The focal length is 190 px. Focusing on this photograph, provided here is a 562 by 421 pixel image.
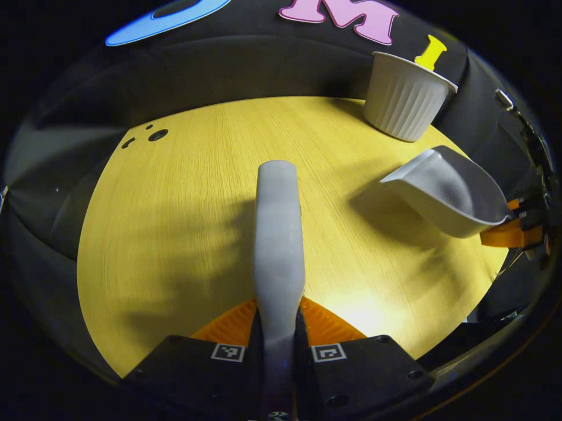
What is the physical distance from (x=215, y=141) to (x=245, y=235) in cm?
20.4

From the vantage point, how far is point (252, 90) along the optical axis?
36.3 centimetres

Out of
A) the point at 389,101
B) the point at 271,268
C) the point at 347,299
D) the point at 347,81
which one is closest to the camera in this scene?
the point at 271,268

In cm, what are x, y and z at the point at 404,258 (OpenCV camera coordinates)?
(15.5, 6.7, 18.9)

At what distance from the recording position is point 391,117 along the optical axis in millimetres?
291

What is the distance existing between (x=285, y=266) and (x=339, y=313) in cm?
11.1

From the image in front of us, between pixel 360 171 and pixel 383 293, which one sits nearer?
pixel 383 293

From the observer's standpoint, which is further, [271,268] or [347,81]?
[347,81]

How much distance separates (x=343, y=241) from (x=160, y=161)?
31.5cm

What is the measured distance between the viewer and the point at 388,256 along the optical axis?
191mm

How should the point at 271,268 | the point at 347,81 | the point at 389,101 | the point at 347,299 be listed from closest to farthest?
the point at 271,268
the point at 347,299
the point at 389,101
the point at 347,81

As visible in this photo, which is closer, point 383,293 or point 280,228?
point 280,228

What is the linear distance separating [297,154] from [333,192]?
9.3cm

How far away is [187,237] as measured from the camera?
0.640 ft

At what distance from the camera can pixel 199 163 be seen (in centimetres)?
26.0

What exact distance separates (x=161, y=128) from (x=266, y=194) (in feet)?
1.266

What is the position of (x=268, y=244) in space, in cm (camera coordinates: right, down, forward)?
(-0.7, 2.4, 11.2)

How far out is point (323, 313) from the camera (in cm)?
11.0

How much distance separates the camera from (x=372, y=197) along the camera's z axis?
23.8 centimetres

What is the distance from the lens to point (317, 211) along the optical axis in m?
0.222

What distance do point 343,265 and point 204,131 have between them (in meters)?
0.348

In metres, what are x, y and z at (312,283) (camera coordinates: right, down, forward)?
(0.033, 0.084, 0.175)

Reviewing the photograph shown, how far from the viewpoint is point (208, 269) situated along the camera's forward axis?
0.177 m
